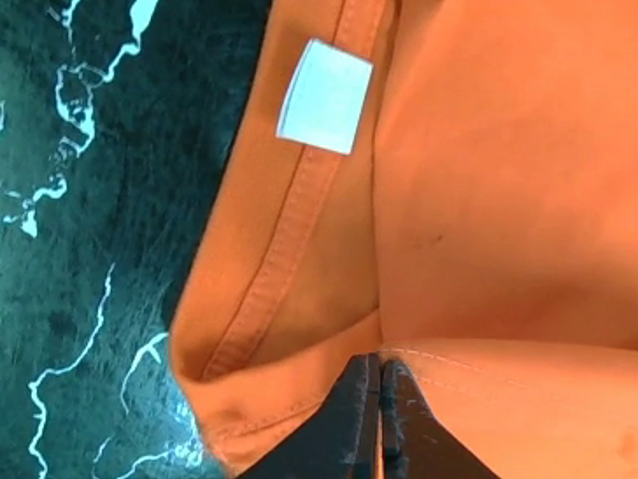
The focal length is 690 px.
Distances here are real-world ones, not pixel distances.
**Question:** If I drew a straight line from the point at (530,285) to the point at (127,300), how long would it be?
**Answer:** 126 millimetres

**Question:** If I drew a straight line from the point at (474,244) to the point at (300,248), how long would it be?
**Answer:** 55 millimetres

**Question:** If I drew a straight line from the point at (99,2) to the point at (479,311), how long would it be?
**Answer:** 140 millimetres

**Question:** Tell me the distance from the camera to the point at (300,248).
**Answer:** 204 millimetres

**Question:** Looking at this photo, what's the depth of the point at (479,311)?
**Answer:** 219 millimetres

